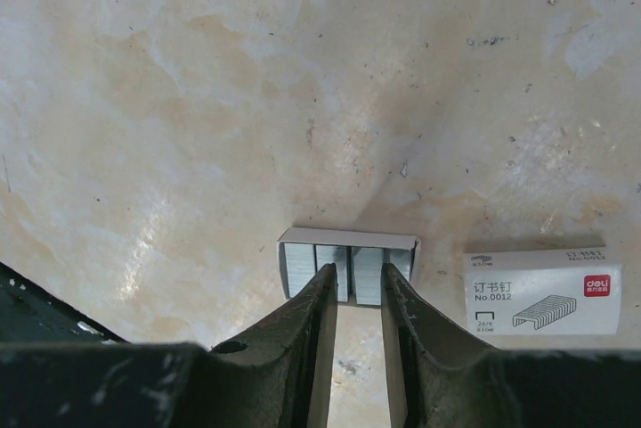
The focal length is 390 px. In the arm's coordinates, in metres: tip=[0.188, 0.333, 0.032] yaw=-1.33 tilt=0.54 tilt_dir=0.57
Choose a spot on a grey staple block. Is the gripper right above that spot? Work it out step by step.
Grey staple block: at (330, 254)
Going straight down, the gripper lands at: (361, 263)
Offset right in the image: about -0.013 m
Offset up in the image: about 0.003 m
Image right, in the arm's axes = (cos(yaw), sin(yaw)) = (cos(-1.33), sin(-1.33)) = (0.238, -0.971)
Image up, in the arm's axes = (-sin(yaw), cos(yaw)) = (0.971, 0.238)
Move = offset right * image right + offset up * image up = -0.013 * (0.238, -0.971) + 0.003 * (0.971, 0.238) = (0.000, 0.013) m
New position = tip + move = (0.188, 0.333) + (0.000, 0.013) = (0.188, 0.346) m
Length of the move = sqrt(0.000^2 + 0.013^2) = 0.013 m
Lined up (within 0.02 m)? 0.013 < 0.02, so yes
